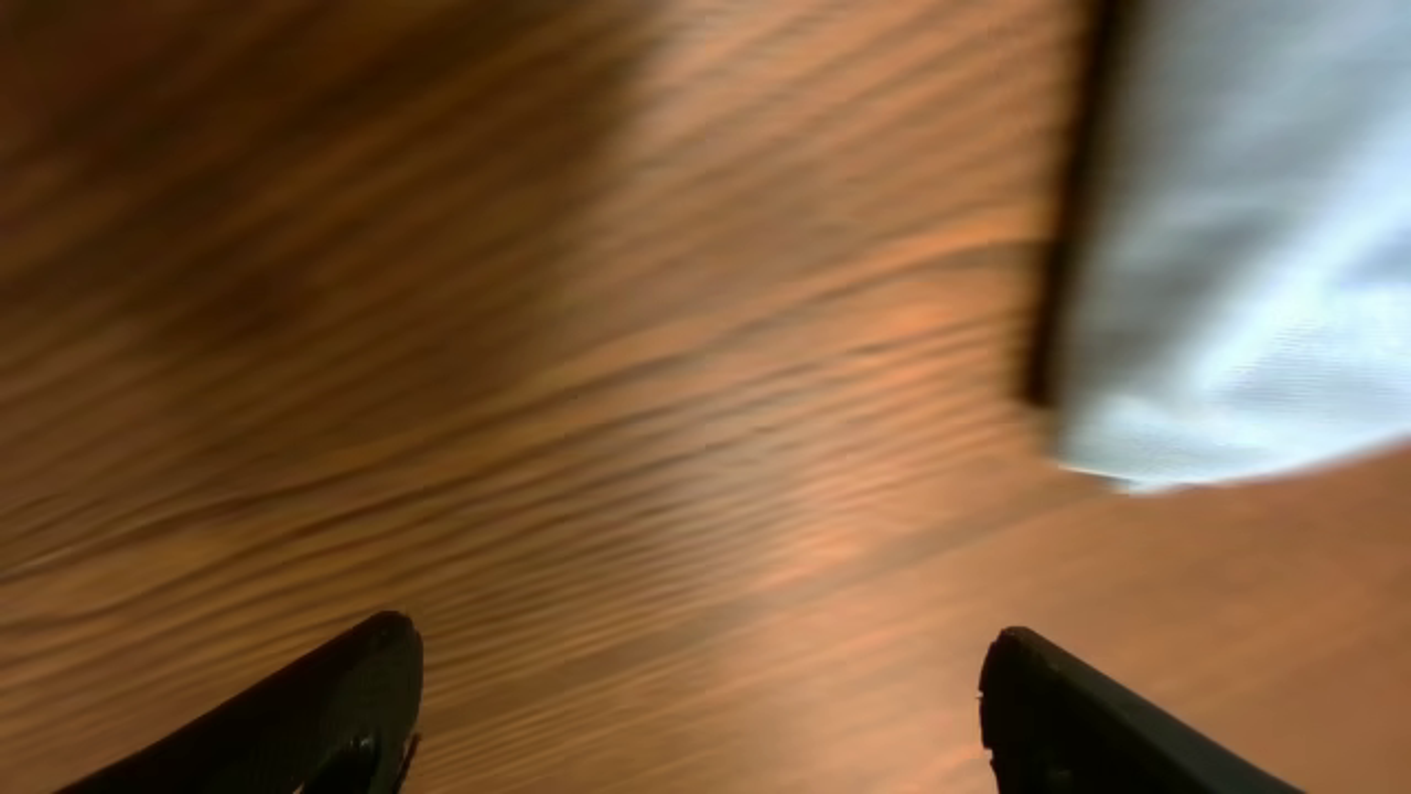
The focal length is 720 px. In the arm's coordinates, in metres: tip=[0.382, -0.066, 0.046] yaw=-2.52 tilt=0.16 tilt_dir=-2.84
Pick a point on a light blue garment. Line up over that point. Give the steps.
Light blue garment: at (1237, 367)
Where the gripper would land: (662, 440)
Gap right in the image ~ 0.128 m
Gap up in the image ~ 0.007 m
Image right, in the arm's axes = (cos(yaw), sin(yaw)) = (cos(-2.52), sin(-2.52)) = (-0.813, -0.582)
Image up, in the arm's axes = (-sin(yaw), cos(yaw)) = (0.582, -0.813)
Move = gap right * image right + gap up * image up = 0.128 * (-0.813, -0.582) + 0.007 * (0.582, -0.813) = (-0.100, -0.080) m
Target = tip + move = (0.382, -0.066) + (-0.100, -0.080) = (0.282, -0.146) m
Length of the move = sqrt((-0.100)**2 + (-0.080)**2) = 0.128 m
Lined up already (within 0.02 m)? 0.128 >= 0.02, so no
